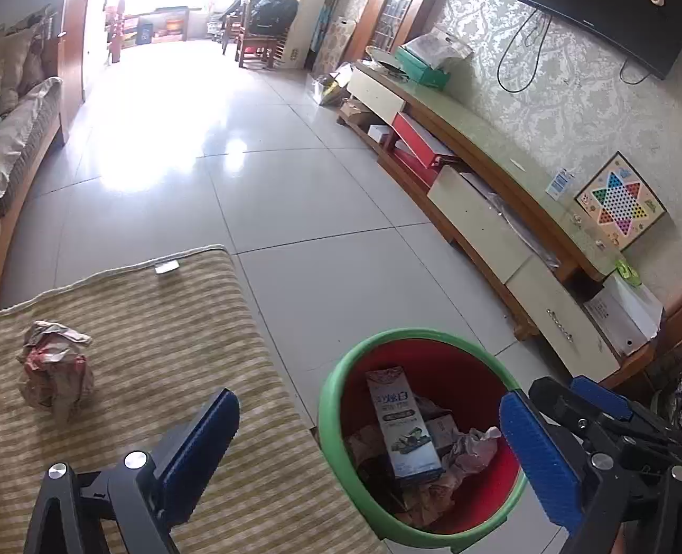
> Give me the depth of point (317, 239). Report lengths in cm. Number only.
104
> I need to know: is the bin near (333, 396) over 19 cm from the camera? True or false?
true
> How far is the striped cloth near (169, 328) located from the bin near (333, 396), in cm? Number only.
16
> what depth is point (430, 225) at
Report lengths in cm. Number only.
127
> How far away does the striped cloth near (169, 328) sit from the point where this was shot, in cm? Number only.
25
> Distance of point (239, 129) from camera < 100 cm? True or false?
false
